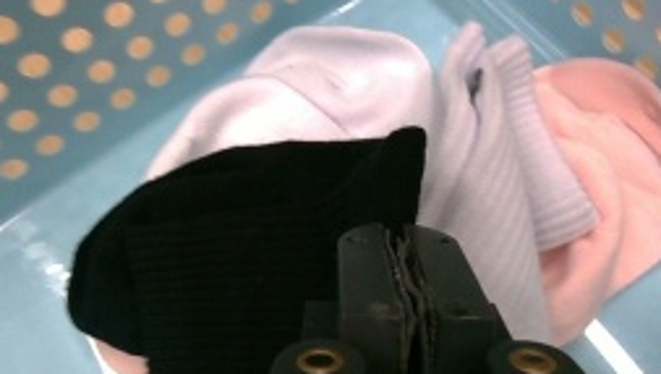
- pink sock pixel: x=630, y=171
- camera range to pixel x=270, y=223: 16.4cm
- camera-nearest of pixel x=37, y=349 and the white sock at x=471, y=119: the white sock at x=471, y=119
